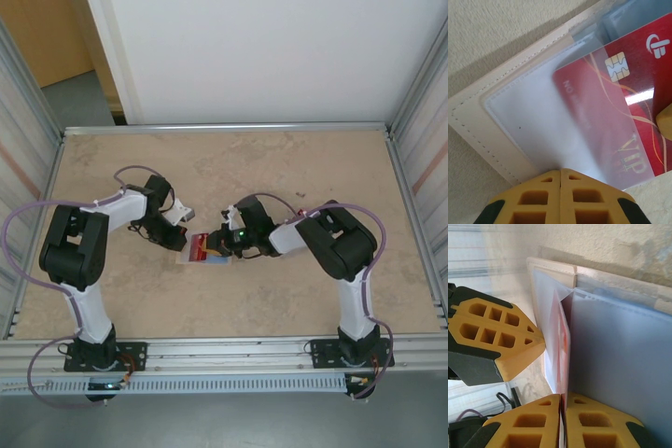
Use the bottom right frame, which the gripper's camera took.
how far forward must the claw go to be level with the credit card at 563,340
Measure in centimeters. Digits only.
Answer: 0.9
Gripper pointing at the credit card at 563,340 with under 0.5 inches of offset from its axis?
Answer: no
